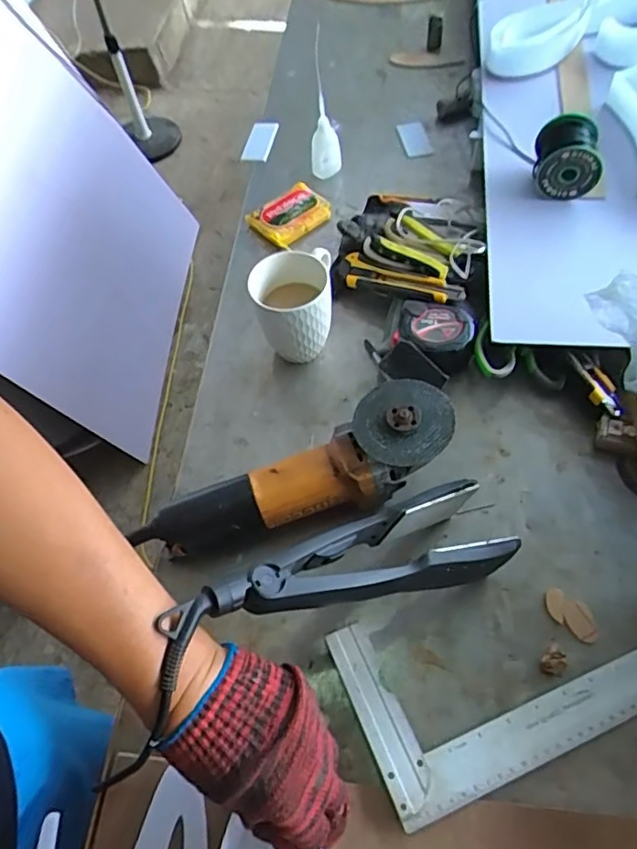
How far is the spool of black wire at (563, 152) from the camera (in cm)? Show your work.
Edges: (568, 113), (567, 200)
True span ≈ 10.5 cm
Span in the image = sqrt((568 - 567)^2 + (200 - 113)^2) = 87 px
Focal length ≈ 580 px
Distance from the camera = focal length * true span / span in the image = 580 * 10.5 / 87 = 70.0 cm
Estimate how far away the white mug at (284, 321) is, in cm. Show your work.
Edges: (290, 250), (290, 363)
True span ≈ 12.5 cm
Span in the image = 363 - 250 = 113 px
Distance from the camera = focal length * true span / span in the image = 580 * 12.5 / 113 = 64.2 cm
